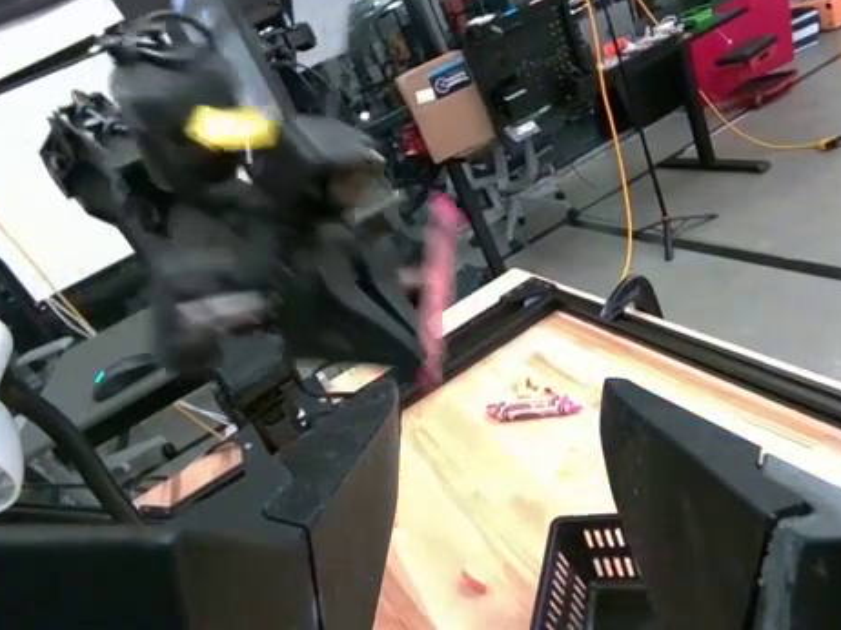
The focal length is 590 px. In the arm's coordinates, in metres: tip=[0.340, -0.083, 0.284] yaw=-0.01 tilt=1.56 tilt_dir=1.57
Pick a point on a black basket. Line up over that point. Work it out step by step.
Black basket: pixel (590, 599)
Where the gripper would land: below the image
Gap right in the image ≈ -0.034 m
Gap up in the image ≈ 0.195 m
Image right, in the arm's axes = (cos(yaw), sin(yaw)) = (cos(-0.01), sin(-0.01)) = (1.000, -0.010)
Image up, in the arm's axes = (-sin(yaw), cos(yaw)) = (0.010, 1.000)
Move = gap right · image right + gap up · image up = -0.034 · (1.000, -0.010) + 0.195 · (0.010, 1.000) = (-0.032, 0.195) m
Target = tip + move = (0.340, -0.083) + (-0.032, 0.195) = (0.308, 0.112) m
Distance to move = √((-0.032)² + 0.195²) = 0.198 m
Lined up before moving (within 0.02 m)? 0.198 ≥ 0.02, so no
